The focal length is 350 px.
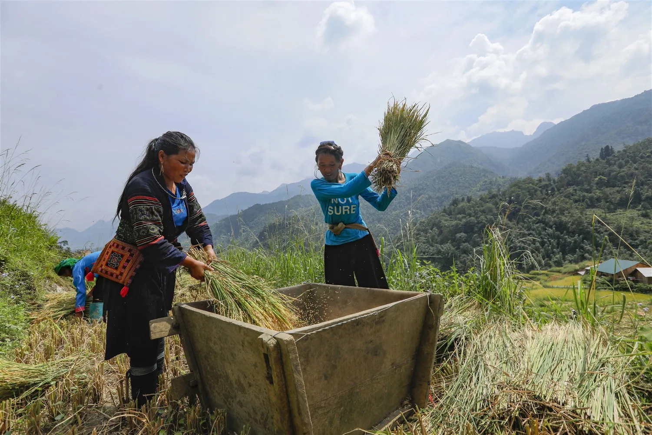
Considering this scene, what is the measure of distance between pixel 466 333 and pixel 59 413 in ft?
8.90

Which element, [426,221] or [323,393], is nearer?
[323,393]

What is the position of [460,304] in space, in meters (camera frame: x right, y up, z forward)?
(1.27, -0.82, 3.35)

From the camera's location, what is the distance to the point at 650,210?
8500 mm

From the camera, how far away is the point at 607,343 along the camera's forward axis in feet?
6.55

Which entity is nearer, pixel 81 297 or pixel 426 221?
pixel 81 297

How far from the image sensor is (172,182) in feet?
6.95

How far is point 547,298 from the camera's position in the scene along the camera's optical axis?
3.08 meters

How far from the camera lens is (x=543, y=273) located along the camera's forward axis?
3.73 metres

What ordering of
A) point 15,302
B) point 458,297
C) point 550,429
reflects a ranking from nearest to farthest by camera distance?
point 550,429
point 458,297
point 15,302

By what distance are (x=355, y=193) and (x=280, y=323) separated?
1.08m

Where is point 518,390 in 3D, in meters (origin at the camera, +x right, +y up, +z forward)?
(0.89, -0.80, 1.63)

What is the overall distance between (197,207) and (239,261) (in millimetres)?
2691

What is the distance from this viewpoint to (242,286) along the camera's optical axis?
2066 mm

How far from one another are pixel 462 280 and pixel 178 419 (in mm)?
2933

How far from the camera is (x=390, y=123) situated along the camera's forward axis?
2.92 meters

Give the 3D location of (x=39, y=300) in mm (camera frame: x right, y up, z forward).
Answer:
(-3613, -1046, 4445)

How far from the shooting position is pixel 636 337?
2.04 metres

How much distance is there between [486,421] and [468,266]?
11.5 feet

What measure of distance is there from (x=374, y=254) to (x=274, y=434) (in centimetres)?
172

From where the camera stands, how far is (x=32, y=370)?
2.36 metres

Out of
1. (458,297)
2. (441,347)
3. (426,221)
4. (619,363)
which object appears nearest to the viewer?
(619,363)

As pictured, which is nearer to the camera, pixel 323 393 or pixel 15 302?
pixel 323 393
